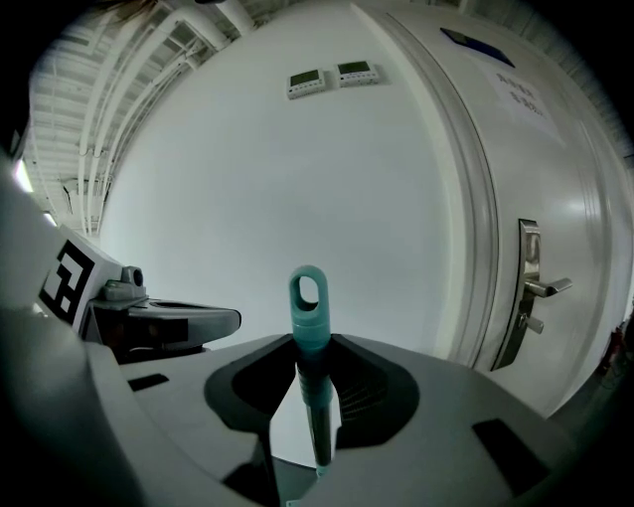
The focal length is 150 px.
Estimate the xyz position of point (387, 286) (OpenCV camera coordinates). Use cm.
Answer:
(11.8, 5.6, 23.6)

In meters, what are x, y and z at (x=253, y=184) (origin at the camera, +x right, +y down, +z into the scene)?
(-0.132, -0.146, 0.286)

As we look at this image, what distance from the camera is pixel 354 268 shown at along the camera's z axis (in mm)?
248

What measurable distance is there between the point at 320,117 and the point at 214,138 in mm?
313

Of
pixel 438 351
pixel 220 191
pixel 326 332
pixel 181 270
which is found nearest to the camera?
pixel 326 332

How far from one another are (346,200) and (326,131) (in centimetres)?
14.5

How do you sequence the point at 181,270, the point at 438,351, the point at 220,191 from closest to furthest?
the point at 438,351 → the point at 220,191 → the point at 181,270

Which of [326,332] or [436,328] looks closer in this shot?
[326,332]

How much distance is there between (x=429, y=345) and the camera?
220 millimetres

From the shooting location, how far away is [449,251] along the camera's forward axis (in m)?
0.201

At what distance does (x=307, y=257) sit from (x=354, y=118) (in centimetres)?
27.9

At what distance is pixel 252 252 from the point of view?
11.69 inches

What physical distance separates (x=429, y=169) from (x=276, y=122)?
0.320 m

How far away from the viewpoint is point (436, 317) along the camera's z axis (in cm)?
21.6

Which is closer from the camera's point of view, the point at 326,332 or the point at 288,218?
the point at 326,332

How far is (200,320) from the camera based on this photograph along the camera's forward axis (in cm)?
10.6

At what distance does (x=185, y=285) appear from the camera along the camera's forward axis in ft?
1.247

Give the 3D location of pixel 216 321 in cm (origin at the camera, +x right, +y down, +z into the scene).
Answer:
(-9.6, 6.5, 12.0)

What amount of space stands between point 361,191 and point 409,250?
0.413 feet

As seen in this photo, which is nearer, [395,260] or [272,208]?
[395,260]

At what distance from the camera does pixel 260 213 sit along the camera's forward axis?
0.937 ft

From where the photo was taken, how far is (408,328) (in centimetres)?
23.0

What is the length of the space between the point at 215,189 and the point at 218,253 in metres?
0.161
